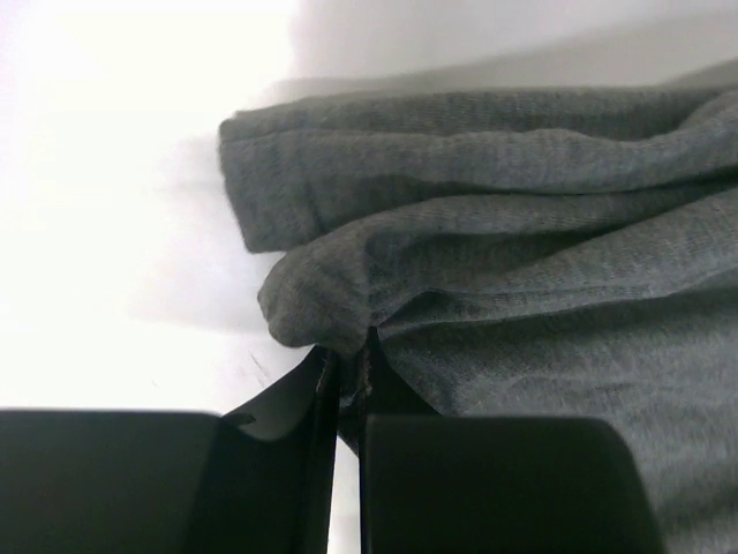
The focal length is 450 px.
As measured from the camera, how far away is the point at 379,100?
0.112 meters

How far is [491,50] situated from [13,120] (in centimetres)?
12.2

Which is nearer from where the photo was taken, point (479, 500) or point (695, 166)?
point (479, 500)

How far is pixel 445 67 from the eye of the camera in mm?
109

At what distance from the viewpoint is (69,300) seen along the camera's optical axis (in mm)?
140

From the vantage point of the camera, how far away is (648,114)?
4.57 inches

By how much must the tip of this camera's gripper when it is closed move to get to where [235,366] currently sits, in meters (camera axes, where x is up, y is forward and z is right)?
(-0.013, 0.007, -0.042)

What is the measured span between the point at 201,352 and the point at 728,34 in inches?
6.85

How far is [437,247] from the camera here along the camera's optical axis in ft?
0.421

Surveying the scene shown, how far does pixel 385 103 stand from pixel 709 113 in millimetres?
84

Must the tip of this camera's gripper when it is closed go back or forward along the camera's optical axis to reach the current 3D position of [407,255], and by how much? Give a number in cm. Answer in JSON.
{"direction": "back", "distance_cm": 2.2}

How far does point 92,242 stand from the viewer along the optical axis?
0.130m

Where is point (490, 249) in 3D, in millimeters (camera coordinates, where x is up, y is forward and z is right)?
(10, 129, 34)

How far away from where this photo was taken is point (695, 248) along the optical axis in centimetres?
12.1

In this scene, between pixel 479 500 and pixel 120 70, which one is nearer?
pixel 479 500

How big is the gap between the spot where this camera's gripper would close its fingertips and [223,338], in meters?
0.044

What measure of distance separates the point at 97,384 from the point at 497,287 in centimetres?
14.3

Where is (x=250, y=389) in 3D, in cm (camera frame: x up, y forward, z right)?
(-3.9, 16.3, -4.4)

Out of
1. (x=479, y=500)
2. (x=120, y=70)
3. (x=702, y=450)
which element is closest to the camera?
(x=479, y=500)

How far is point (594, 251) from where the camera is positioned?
0.413 feet

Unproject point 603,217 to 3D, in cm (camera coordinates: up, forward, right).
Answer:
(1.9, 12.6, 6.6)

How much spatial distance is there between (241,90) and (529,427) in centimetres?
10.8

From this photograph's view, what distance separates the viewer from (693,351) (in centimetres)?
14.5

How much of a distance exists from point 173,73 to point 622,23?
0.109 meters

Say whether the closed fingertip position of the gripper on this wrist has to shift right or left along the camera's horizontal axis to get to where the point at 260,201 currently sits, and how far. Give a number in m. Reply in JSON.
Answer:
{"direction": "left", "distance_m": 0.024}

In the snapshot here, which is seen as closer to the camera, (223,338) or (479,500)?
(479,500)

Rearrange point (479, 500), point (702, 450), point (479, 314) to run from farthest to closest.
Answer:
point (702, 450)
point (479, 314)
point (479, 500)
